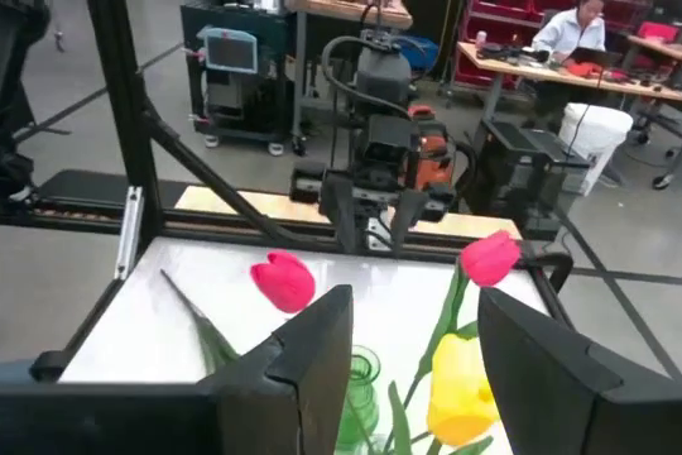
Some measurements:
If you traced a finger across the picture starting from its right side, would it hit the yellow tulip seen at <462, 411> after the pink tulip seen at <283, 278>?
no
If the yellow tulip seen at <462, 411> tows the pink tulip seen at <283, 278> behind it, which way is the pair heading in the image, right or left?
right
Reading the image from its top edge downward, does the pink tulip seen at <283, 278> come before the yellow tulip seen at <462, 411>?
yes
